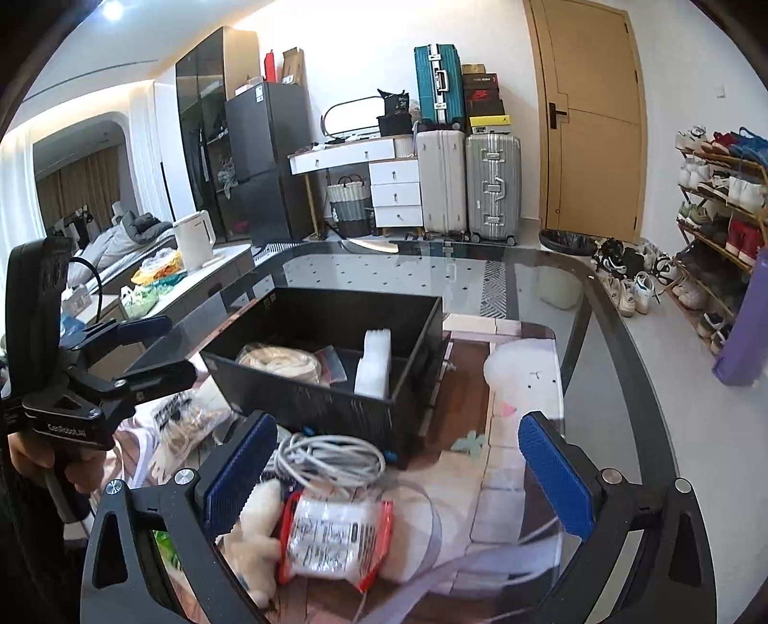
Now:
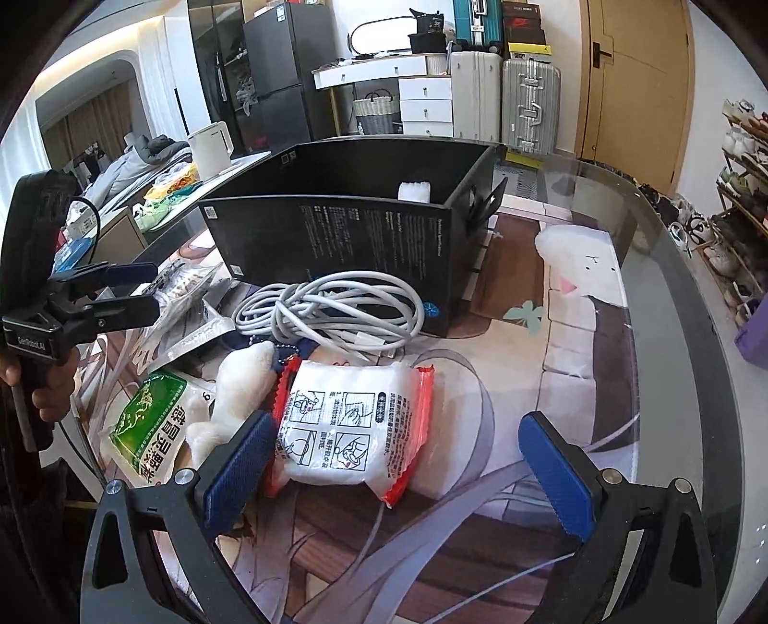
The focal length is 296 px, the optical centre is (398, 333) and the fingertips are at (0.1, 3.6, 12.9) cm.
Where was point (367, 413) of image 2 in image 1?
[346, 536]
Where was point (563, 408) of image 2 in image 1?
[496, 516]
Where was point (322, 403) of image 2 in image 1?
[316, 528]
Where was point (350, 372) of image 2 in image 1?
[333, 507]
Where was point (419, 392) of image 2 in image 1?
[383, 517]
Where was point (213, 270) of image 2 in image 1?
[215, 402]
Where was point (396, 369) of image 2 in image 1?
[365, 506]
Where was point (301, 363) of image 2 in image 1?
[300, 495]
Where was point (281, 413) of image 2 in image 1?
[289, 533]
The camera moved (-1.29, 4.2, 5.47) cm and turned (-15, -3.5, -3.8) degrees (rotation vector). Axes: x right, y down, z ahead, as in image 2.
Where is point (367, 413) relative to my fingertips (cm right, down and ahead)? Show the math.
Same point in image 1: (346, 536)
Lens distortion: too large to triangulate
Estimated depth ~ 10.5 cm
Right of the camera = (x - centre x) * depth / focal length = (367 - 398) * 10.5 / 296 = -1.1 cm
Down from the camera = (y - centre y) * depth / focal length = (413 - 333) * 10.5 / 296 = 2.8 cm
From the fingertips = (right, down, depth) - fingertips = (-1.1, 2.8, 10.5) - (0.1, 3.6, 12.9) = (-1.2, -0.8, -2.4) cm
Between the fingers? maybe
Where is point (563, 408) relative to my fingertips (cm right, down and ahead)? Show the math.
Same point in image 1: (496, 516)
Lens distortion: too large to triangulate
Estimated depth ~ 12.3 cm
Right of the camera ~ 7.9 cm
Down from the camera ~ 3.6 cm
From the fingertips = (right, down, depth) - fingertips = (7.9, 3.6, 12.3) - (0.1, 3.6, 12.9) = (7.8, 0.0, -0.6) cm
Between the fingers? no
